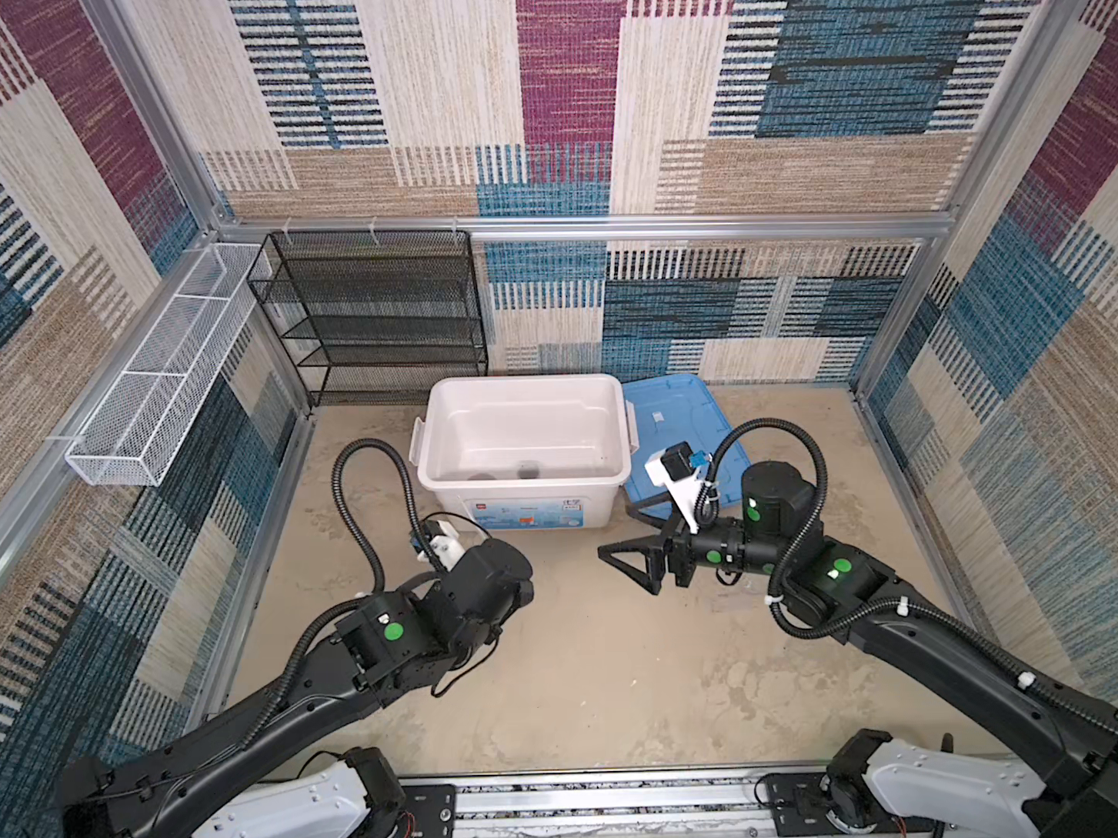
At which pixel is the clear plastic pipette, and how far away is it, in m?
(522, 631), 0.903 m
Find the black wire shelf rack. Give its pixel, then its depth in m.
(359, 316), 1.122 m
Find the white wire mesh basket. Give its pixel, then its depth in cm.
(138, 431), 71.7 cm
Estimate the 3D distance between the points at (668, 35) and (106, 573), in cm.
99.7
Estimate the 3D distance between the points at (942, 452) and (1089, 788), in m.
0.74
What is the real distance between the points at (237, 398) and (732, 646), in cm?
92.8
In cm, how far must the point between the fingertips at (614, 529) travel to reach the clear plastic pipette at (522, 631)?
30.1
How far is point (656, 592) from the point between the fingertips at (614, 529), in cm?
10.0
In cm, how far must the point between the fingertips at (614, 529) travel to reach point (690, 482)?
12.7
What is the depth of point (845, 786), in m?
0.66
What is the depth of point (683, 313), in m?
1.15
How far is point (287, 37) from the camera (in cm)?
76.4
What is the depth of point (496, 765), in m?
0.78
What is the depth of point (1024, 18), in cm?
78.1
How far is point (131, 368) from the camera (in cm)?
72.4
